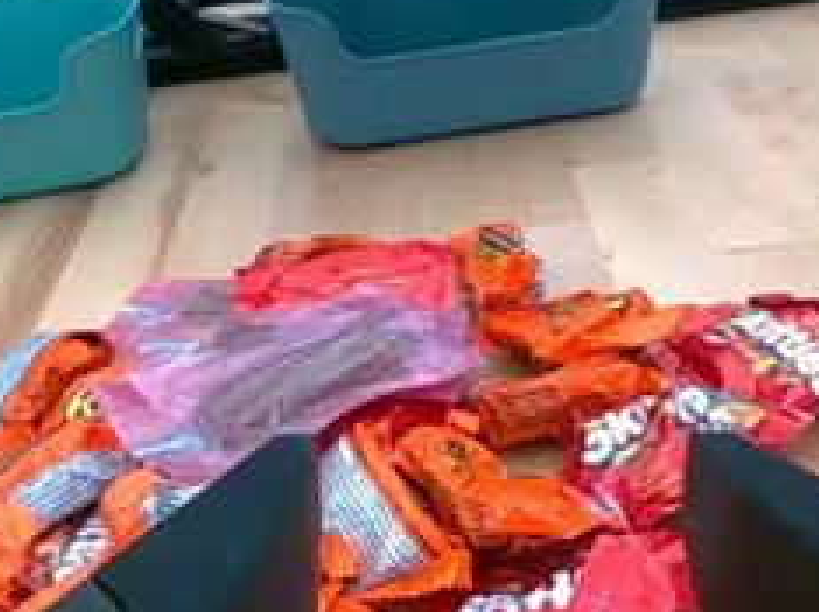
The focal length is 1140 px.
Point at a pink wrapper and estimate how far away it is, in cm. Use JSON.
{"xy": [243, 375], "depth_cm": 36.5}
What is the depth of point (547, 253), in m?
0.470
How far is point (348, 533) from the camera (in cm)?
29.6
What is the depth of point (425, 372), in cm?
35.5
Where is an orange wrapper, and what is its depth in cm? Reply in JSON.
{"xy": [516, 512], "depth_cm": 29.1}
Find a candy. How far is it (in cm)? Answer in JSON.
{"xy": [540, 407], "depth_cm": 33.9}
